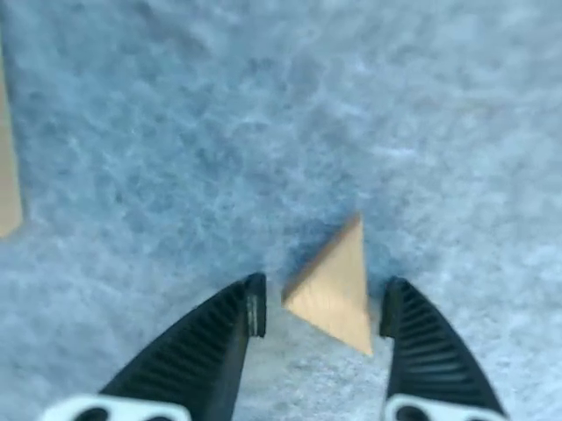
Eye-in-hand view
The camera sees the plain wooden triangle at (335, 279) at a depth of 107 millimeters.
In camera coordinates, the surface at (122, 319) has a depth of 127 millimeters.
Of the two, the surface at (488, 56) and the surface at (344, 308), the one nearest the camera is the surface at (488, 56).
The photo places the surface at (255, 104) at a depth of 91 millimeters.
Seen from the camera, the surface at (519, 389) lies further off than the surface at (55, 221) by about 30 millimeters.
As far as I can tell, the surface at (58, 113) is 94 millimeters from the camera.
